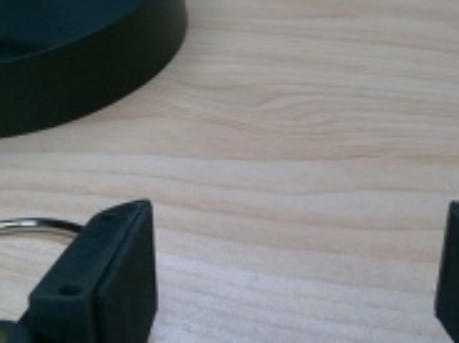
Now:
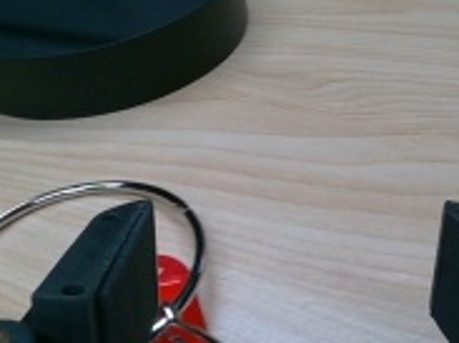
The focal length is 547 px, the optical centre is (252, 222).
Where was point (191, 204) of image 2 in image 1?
hidden
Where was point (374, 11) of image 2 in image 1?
[325, 15]
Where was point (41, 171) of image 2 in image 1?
out of view
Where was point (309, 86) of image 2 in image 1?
[256, 101]
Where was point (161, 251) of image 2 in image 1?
hidden
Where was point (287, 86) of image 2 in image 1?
[231, 101]
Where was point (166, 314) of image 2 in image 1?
out of view
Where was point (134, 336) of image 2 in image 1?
on the gripper
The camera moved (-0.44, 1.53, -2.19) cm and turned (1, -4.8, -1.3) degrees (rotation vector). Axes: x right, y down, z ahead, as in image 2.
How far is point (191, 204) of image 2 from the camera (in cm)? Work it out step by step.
Same point in image 1: hidden, so can't triangulate
Estimated depth ≈ 19.0 cm
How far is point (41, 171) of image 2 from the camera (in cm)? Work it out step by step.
Same point in image 1: out of view, so can't triangulate
Estimated depth ≈ 21.1 cm
